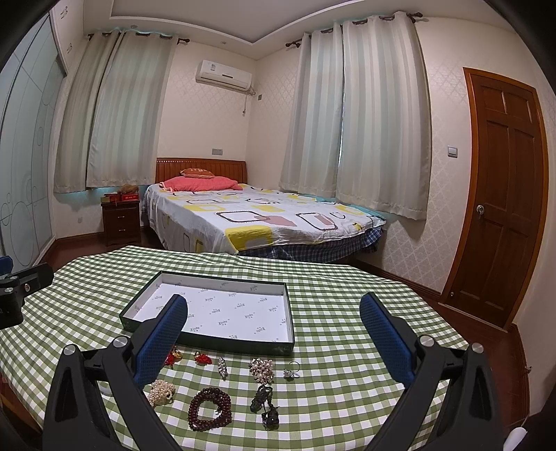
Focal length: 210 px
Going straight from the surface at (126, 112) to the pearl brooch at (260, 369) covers 9.1ft.
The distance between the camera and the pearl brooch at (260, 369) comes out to 0.9ft.
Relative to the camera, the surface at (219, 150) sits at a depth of 9.2ft.
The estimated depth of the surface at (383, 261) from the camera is 5.6ft.
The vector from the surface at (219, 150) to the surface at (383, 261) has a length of 8.3ft.
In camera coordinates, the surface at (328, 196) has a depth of 6.6ft.
